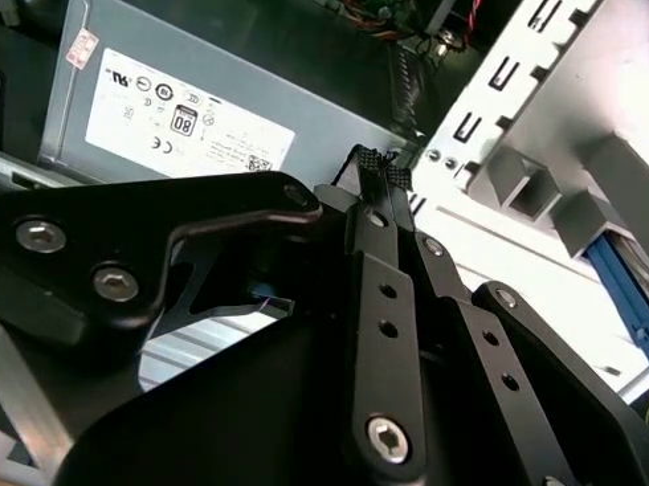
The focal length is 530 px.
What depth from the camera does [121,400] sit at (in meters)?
0.070

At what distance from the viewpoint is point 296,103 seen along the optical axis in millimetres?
200

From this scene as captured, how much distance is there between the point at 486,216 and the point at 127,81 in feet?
0.947

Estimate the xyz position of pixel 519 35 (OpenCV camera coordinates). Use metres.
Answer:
(0.063, -0.067, 0.163)

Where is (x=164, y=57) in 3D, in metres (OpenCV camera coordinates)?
(-0.059, -0.069, 0.193)

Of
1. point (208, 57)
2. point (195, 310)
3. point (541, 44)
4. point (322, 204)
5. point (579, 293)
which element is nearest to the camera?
point (195, 310)

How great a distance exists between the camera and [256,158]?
0.702 feet

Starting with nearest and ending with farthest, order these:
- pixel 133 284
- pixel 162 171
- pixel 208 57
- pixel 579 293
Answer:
pixel 133 284, pixel 208 57, pixel 162 171, pixel 579 293

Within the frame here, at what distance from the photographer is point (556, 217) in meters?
0.393

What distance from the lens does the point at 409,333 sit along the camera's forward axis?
0.280 ft

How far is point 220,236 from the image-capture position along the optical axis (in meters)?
0.095

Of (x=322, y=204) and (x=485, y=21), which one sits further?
(x=485, y=21)

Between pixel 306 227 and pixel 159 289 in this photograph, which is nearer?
pixel 159 289

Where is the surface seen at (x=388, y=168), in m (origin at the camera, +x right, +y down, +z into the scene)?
(0.020, -0.023, 0.158)

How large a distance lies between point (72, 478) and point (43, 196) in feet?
0.143

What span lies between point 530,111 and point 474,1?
0.206 m

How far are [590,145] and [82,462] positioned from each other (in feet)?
1.239

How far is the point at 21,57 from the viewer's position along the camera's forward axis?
1.033 feet

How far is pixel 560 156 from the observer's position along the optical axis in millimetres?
363

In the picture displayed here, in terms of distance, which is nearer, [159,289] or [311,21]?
[159,289]

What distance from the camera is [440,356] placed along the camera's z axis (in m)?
0.096

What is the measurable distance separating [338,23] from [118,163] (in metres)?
0.150

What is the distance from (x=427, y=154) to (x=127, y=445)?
15.4 centimetres
